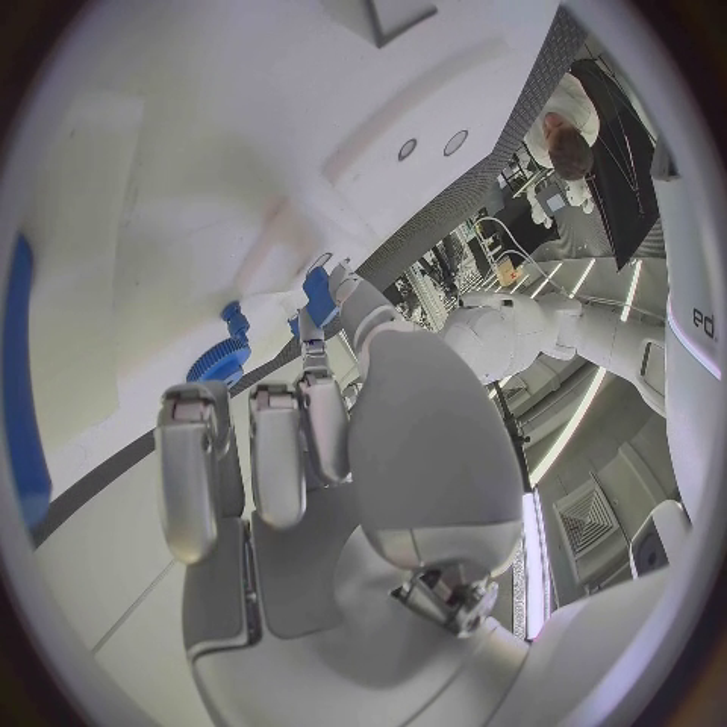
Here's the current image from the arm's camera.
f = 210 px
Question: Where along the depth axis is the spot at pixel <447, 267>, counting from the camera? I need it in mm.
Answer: 682 mm.

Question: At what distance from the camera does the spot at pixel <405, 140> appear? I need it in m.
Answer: 0.084 m.

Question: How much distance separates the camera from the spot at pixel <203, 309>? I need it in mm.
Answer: 95 mm.

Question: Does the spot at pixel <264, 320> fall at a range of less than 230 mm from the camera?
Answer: Yes.

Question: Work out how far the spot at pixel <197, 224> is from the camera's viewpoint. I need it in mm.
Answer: 55 mm.

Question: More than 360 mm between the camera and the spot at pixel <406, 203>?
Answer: No.

